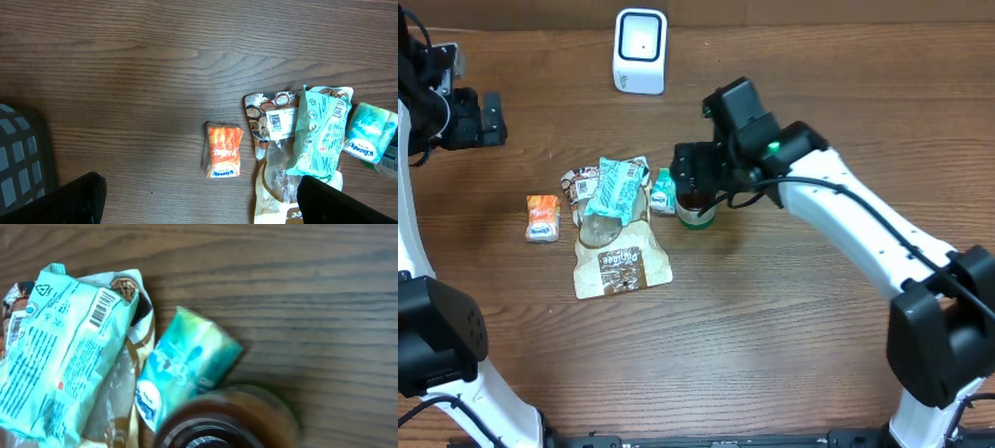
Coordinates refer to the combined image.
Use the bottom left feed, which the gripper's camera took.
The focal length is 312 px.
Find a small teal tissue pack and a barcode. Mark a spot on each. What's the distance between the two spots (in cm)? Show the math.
Small teal tissue pack: pixel (185, 364), depth: about 18.5 cm
Barcode: pixel (103, 308), depth: about 20.5 cm
Difference across the image: about 6.6 cm
Depth difference = 20.5 - 18.5 = 2.0 cm
Straight-line distance = sqrt(difference across the image^2 + depth difference^2) = sqrt(6.6^2 + 2.0^2) = 6.9 cm
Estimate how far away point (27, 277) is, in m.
0.28
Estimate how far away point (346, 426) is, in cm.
19.0
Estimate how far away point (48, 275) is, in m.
0.22
